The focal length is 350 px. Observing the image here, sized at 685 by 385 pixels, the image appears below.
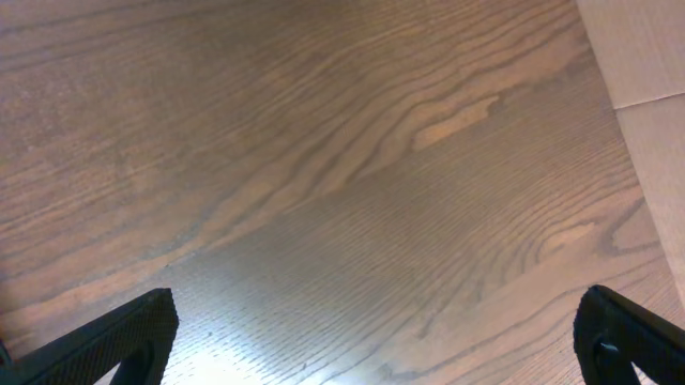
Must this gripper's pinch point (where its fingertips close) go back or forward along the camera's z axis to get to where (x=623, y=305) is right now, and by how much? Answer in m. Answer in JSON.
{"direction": "back", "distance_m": 0.026}

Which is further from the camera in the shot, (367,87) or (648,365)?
(367,87)

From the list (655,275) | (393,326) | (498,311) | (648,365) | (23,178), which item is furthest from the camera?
(655,275)

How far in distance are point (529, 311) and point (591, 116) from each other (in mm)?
249

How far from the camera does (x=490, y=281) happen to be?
0.381 meters

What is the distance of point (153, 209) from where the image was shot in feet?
0.966

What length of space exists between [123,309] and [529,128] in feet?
1.398

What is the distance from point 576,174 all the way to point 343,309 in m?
0.321

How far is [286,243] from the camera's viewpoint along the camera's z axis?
0.323 metres

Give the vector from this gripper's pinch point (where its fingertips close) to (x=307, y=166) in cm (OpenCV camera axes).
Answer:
(-3.0, -5.8, 23.4)

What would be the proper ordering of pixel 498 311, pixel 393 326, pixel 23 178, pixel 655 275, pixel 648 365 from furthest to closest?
pixel 655 275, pixel 498 311, pixel 393 326, pixel 23 178, pixel 648 365

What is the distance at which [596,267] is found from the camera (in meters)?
0.421

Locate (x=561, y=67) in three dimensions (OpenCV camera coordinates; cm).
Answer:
(26.4, -14.7, 40.9)

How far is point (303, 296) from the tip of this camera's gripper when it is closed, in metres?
0.244

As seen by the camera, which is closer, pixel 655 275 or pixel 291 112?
pixel 291 112

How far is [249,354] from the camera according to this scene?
12.36 inches

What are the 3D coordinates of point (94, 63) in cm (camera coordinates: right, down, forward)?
(-20.2, -10.5, 28.4)

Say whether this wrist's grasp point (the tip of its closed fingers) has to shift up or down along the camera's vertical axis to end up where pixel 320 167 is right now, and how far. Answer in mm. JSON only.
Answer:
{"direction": "up", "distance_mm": 57}

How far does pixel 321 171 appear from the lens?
332 millimetres

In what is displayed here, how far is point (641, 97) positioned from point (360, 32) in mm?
339

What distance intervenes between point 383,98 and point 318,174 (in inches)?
4.03

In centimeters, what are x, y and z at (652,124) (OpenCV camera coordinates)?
(36.5, -7.8, 40.1)

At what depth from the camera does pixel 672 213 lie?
0.424 metres

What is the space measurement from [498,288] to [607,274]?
6.32 inches

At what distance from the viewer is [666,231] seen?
44.0cm

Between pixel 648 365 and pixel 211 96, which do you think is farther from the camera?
pixel 211 96

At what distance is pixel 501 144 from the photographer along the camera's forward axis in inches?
15.18
